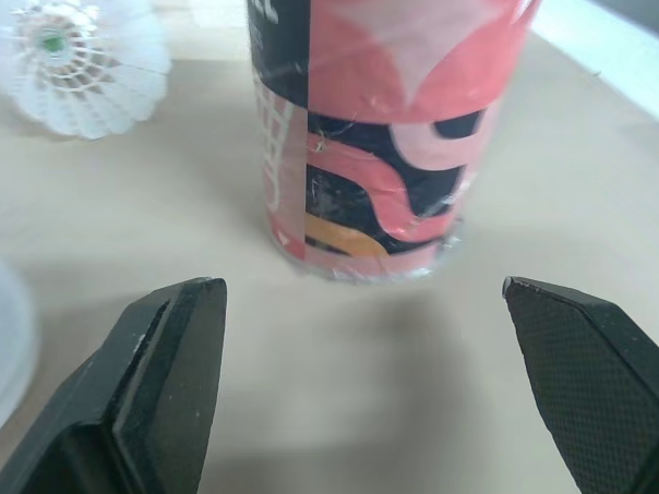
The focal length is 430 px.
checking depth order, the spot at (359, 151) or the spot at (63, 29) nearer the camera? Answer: the spot at (359, 151)
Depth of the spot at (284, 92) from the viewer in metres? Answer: 0.093 m
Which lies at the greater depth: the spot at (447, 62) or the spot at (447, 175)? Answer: the spot at (447, 175)
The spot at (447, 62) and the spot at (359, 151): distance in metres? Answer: 0.025 m
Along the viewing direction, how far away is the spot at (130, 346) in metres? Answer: 0.064 m
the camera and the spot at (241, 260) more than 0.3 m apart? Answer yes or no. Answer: no
